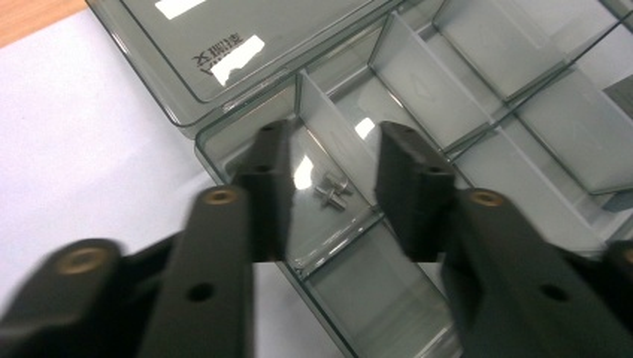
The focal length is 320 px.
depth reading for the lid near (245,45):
6.4 inches
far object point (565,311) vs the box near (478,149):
the box near (478,149)
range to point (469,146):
5.7 inches
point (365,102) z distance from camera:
6.6 inches
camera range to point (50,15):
6.4 inches
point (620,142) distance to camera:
5.5 inches
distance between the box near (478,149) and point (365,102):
2.3 inches
